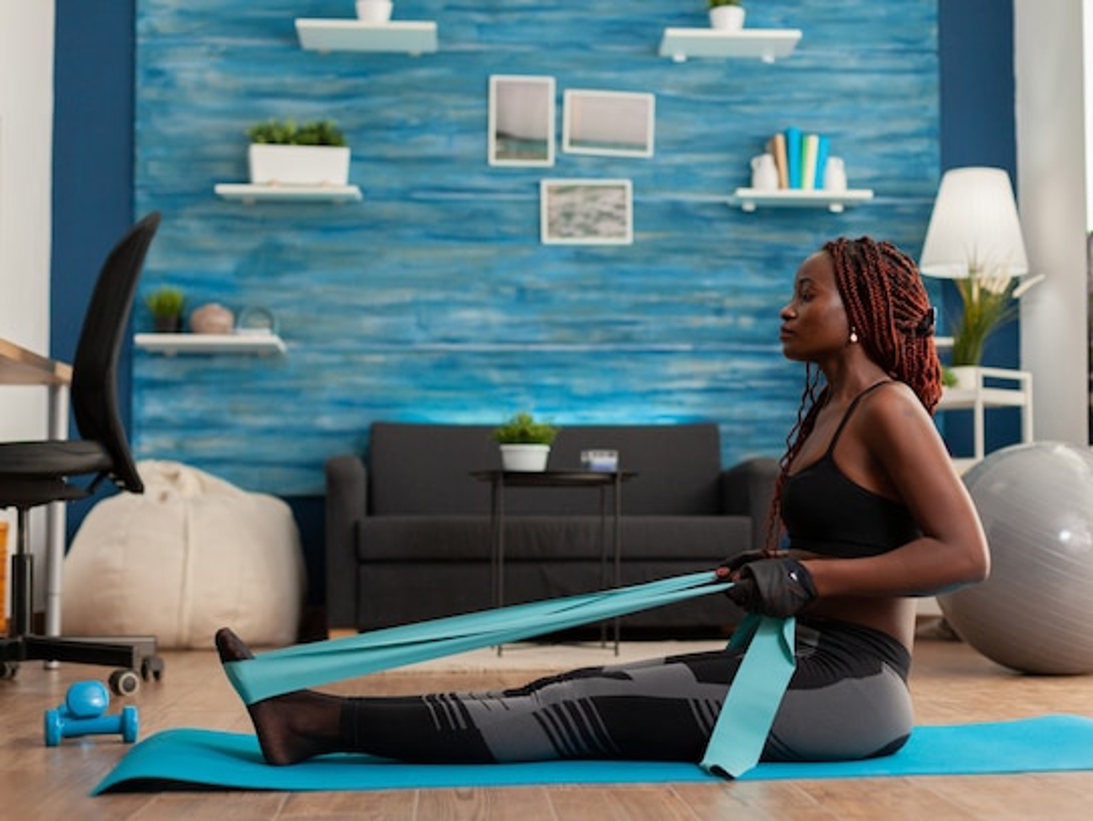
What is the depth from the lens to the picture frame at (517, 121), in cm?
654.3
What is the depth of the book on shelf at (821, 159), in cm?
653.5
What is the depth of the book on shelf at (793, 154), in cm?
649.6
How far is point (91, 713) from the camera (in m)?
2.932
